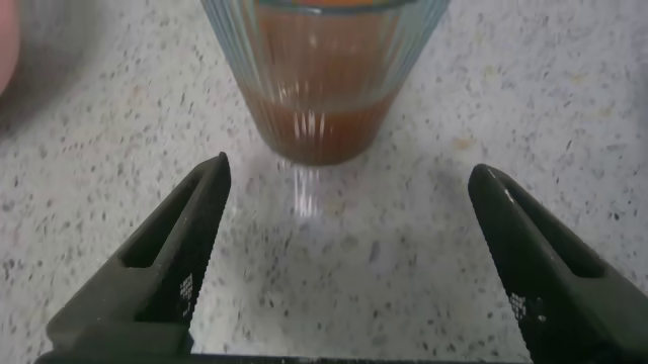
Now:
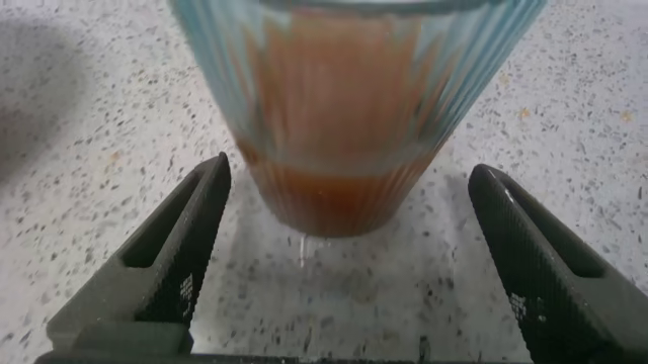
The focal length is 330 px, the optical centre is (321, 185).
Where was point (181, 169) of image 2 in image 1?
[191, 105]
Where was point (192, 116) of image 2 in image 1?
[200, 58]
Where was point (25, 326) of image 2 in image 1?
[78, 217]
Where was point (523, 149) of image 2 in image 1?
[482, 102]
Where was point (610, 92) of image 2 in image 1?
[568, 56]
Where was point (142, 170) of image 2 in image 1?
[158, 103]
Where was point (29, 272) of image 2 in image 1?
[75, 179]
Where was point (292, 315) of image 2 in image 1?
[278, 221]
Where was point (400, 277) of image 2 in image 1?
[364, 198]
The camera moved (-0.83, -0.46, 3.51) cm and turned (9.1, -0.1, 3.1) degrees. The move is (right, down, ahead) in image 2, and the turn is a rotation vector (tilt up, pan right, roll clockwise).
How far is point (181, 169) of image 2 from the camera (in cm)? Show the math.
Match in image 1: (191, 105)
Lens distortion: small
Corrected for the turn = (191, 105) rotated by (-9.1, 0.1, -3.1) degrees = (192, 166)
Shift in x = 192 - 181 = 11 px
Pixels from centre = 192 - 321 = -129 px
Depth = (focal length * move right - pixels from centre * move ahead) / shift = (330 * (-0.83) - (-129) * 3.51) / 11 = (-273.9 - (-452.79)) / 11 = 178.89 / 11 = 16.3 cm
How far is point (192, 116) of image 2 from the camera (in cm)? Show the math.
Match in image 1: (200, 58)
Lens distortion: small
Corrected for the turn = (200, 58) rotated by (-9.1, 0.1, -3.1) degrees = (201, 121)
Shift in x = 201 - 192 = 9 px, too small to triangulate
Depth ≈ 16.9 cm
